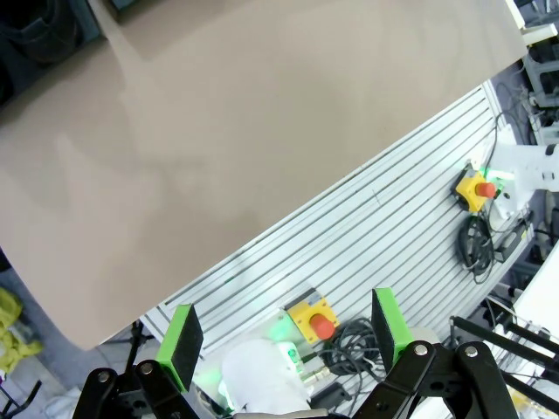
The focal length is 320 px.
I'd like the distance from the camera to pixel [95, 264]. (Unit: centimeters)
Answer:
approx. 38.1 centimeters
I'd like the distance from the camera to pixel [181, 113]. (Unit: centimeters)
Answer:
approx. 39.0 centimeters
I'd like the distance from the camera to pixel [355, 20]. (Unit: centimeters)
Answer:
approx. 44.2 centimeters
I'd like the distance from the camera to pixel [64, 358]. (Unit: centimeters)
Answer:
approx. 116.9 centimeters
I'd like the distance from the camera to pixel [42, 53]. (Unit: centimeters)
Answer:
approx. 22.3 centimeters
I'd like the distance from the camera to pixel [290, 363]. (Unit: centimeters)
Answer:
approx. 54.8 centimeters
